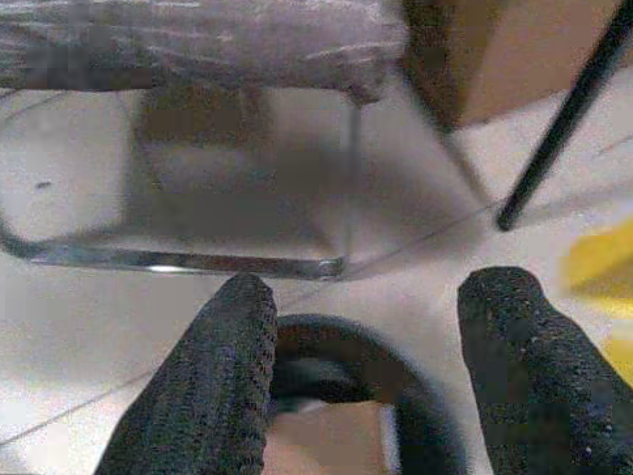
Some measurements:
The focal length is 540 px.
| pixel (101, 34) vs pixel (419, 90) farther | pixel (419, 90) |
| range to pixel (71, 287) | 0.706 meters |
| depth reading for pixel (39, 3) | 0.360 meters |
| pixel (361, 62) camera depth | 0.365 meters |
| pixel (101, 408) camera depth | 0.642 meters |
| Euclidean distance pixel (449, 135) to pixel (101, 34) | 0.580 meters |
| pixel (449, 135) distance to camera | 0.825 meters |
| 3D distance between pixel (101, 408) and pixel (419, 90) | 0.646 meters |
